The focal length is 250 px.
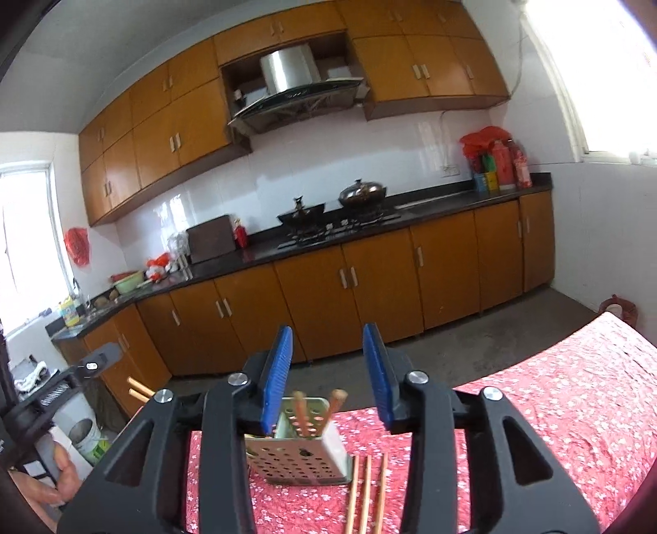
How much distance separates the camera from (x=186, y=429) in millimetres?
64

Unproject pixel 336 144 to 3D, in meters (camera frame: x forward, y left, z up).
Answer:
(1.702, -0.060, 0.896)

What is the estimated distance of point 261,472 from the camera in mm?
263

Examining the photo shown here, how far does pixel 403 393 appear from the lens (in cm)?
7.6

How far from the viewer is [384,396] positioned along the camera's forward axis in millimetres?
77

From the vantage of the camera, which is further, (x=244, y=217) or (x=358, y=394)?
(x=244, y=217)

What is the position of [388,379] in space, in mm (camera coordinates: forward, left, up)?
(80, -21, -39)

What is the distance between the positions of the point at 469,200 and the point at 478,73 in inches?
39.88

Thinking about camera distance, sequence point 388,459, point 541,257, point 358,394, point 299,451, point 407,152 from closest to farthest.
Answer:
point 299,451, point 388,459, point 358,394, point 541,257, point 407,152

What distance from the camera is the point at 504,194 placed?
1.281 meters

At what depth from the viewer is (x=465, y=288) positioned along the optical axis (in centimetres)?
138.7

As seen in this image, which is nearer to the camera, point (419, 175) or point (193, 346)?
point (193, 346)

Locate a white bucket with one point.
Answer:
(88, 440)

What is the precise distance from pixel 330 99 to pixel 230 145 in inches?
28.01

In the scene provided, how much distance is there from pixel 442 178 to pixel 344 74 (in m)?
1.125

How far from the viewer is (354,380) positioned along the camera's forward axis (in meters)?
1.324

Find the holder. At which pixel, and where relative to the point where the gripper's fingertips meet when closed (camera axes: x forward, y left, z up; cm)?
(300, 456), offset (10.2, 3.3, -18.1)

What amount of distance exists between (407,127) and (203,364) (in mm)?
2308

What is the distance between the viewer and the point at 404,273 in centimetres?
136.1
